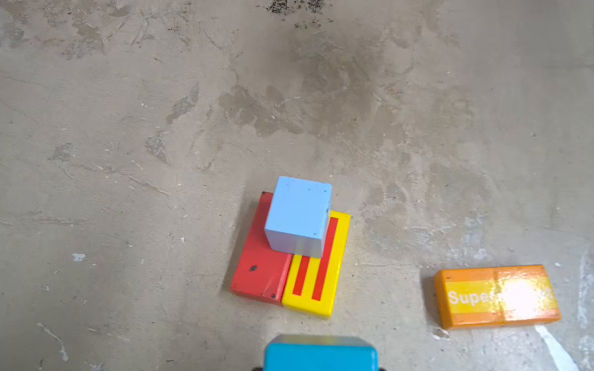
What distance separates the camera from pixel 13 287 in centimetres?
20.3

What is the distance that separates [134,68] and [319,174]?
0.192 m

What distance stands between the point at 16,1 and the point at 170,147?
26.6cm

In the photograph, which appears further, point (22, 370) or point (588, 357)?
point (22, 370)

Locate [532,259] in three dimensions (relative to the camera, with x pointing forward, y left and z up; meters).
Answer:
(0.180, -0.144, -0.043)

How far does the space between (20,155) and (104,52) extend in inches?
4.31

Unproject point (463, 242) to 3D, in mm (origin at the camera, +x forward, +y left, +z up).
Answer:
(189, -105, -34)

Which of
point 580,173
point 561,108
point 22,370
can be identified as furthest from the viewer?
point 561,108

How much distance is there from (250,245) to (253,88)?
0.440 ft

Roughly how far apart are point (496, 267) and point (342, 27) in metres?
0.228

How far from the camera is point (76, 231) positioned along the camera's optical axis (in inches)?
8.58

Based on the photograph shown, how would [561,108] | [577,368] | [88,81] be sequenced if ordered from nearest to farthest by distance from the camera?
1. [577,368]
2. [561,108]
3. [88,81]

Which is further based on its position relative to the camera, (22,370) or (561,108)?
(561,108)

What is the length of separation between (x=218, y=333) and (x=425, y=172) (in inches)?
6.49

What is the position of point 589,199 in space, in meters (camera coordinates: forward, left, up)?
(0.194, -0.193, -0.009)

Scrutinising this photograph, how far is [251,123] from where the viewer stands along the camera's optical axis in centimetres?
24.8

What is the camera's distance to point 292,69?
0.894ft

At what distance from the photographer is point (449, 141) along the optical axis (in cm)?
22.4

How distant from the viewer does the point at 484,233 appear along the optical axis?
0.624 ft

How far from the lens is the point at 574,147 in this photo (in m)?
0.213

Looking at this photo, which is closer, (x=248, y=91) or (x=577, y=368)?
(x=577, y=368)

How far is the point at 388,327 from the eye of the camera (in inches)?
6.68

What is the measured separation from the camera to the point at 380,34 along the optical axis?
0.284 m
